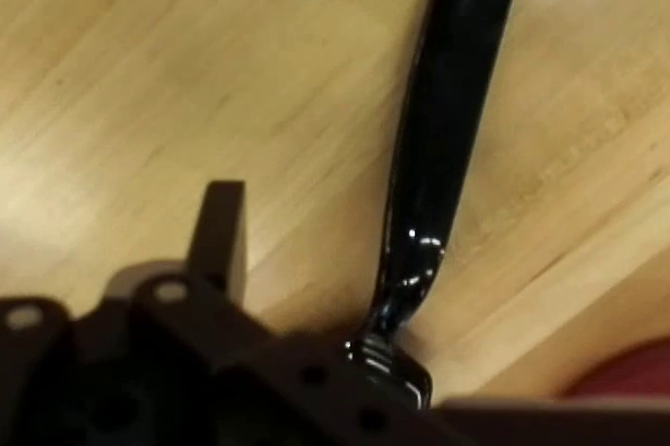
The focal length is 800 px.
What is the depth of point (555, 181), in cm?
24.0
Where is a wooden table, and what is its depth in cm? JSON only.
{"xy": [116, 11], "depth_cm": 18.8}
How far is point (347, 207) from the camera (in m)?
0.232
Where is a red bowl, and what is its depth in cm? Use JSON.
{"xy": [661, 371], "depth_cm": 27.6}
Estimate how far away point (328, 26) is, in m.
0.200
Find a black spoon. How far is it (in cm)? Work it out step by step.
Position in the image: (454, 74)
Opposite edges: (405, 94), (483, 112)
Span in the image = √((483 - 405)² + (112 - 94)²) = 80 px
Physical span ≈ 2.1 cm
Distance = focal length · physical span / span in the image = 800 · 2.1 / 80 = 21.0 cm
